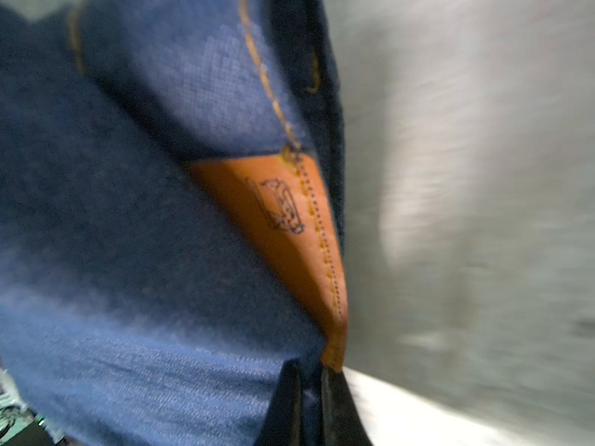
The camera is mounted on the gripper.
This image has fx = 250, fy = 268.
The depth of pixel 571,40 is 0.045 metres.
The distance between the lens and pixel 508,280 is 0.061 metres.
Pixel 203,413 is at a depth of 0.122 metres.
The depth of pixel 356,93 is 0.061 metres.
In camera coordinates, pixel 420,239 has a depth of 0.068 metres.
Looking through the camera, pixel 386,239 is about 0.073 metres away.
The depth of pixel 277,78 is 0.053 metres.
